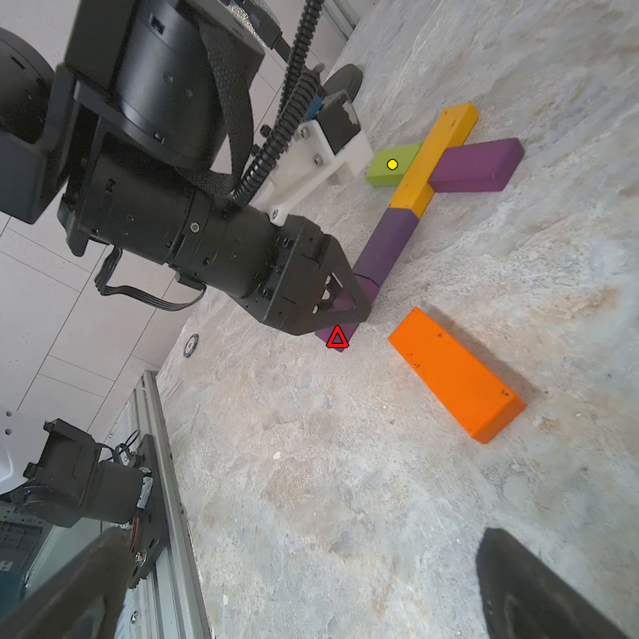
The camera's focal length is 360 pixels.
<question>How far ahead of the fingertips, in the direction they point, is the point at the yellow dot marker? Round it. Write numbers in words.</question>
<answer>Twelve inches</answer>
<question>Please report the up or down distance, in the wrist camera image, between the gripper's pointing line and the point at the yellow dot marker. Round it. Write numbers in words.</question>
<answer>Up: three inches</answer>
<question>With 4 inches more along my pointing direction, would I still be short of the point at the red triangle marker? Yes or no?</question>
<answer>Yes</answer>
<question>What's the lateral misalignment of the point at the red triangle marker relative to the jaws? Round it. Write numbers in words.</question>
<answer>Right: one inch</answer>
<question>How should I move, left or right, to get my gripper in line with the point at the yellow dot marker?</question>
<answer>Right</answer>
